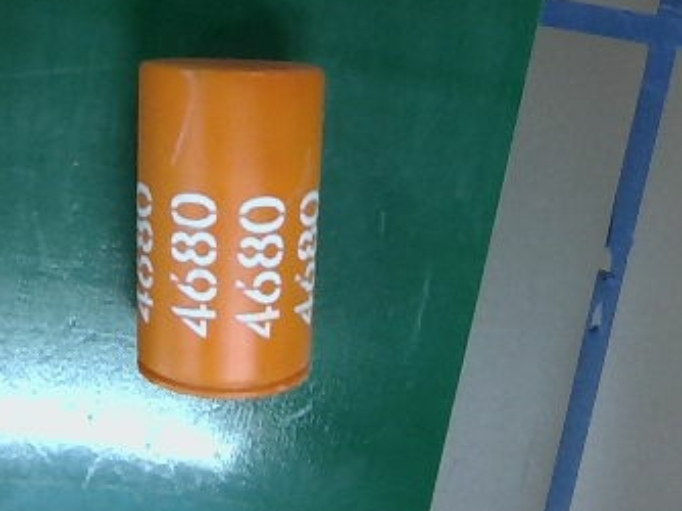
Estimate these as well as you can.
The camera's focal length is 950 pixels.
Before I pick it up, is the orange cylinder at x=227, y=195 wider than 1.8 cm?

Yep.

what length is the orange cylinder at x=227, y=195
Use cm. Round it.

8 cm.

